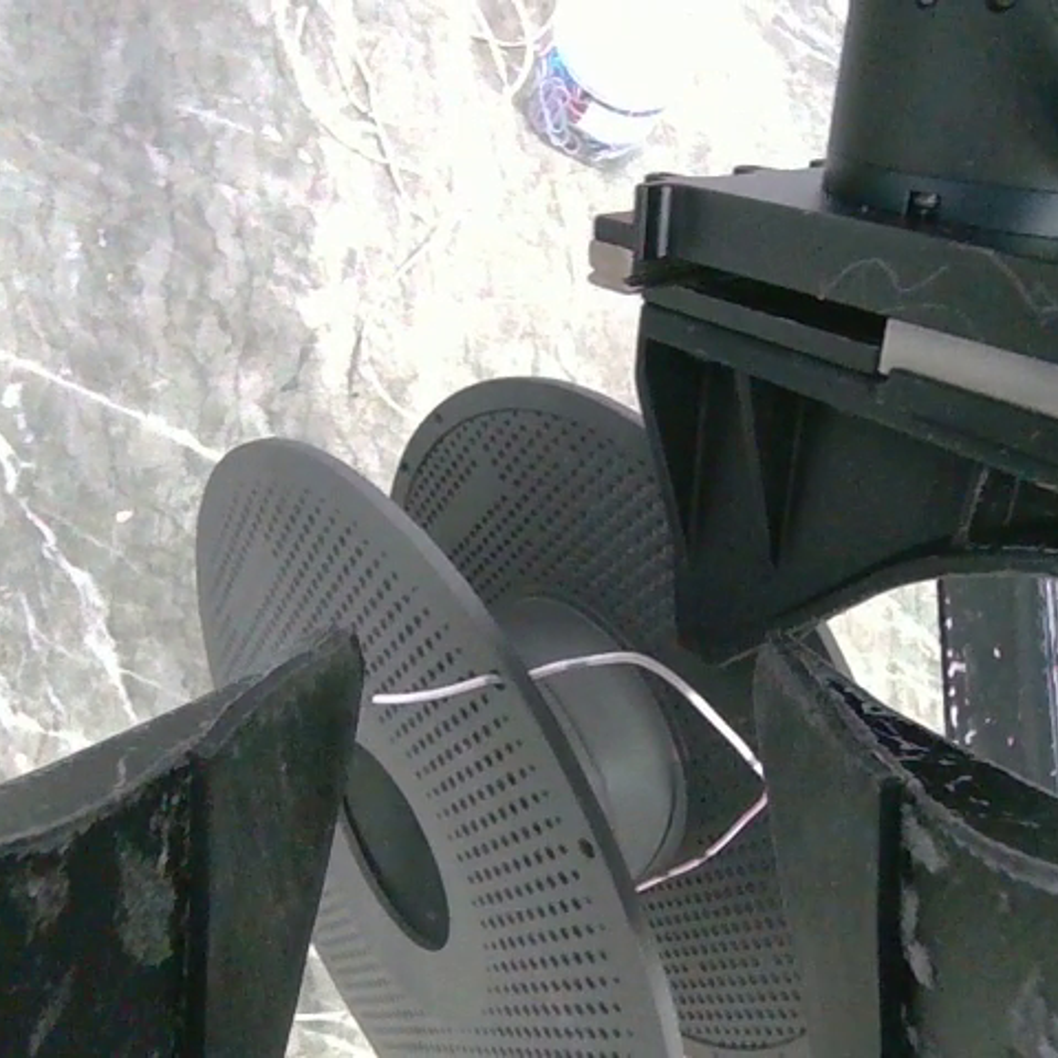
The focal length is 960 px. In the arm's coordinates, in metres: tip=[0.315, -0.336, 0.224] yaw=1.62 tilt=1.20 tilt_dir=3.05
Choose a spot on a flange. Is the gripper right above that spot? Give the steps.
Flange: pixel (527, 486)
Where the gripper would land: (540, 653)
Gap right in the image: about 0.017 m
Gap up in the image: about 0.053 m
Image right, in the arm's axes = (cos(yaw), sin(yaw)) = (cos(1.62), sin(1.62)) = (-0.049, 0.999)
Image up, in the arm's axes = (-sin(yaw), cos(yaw)) = (-0.999, -0.049)
Move = gap right * image right + gap up * image up = 0.017 * (-0.049, 0.999) + 0.053 * (-0.999, -0.049) = (-0.054, 0.014) m
Target = tip + move = (0.315, -0.336) + (-0.054, 0.014) = (0.261, -0.322) m
Distance to move = sqrt((-0.054)^2 + 0.014^2) = 0.056 m
Lined up (within 0.02 m)? 0.056 >= 0.02, so no
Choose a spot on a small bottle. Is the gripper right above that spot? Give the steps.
Small bottle: pixel (598, 89)
Where the gripper would land: (540, 653)
Gap right in the image: about 0.065 m
Gap up in the image: about 0.260 m
Image right, in the arm's axes = (cos(yaw), sin(yaw)) = (cos(1.62), sin(1.62)) = (-0.049, 0.999)
Image up, in the arm's axes = (-sin(yaw), cos(yaw)) = (-0.999, -0.049)
Move = gap right * image right + gap up * image up = 0.065 * (-0.049, 0.999) + 0.260 * (-0.999, -0.049) = (-0.263, 0.052) m
Target = tip + move = (0.315, -0.336) + (-0.263, 0.052) = (0.052, -0.284) m
Distance to move = sqrt((-0.263)^2 + 0.052^2) = 0.268 m
Lined up (within 0.02 m)? 0.268 >= 0.02, so no
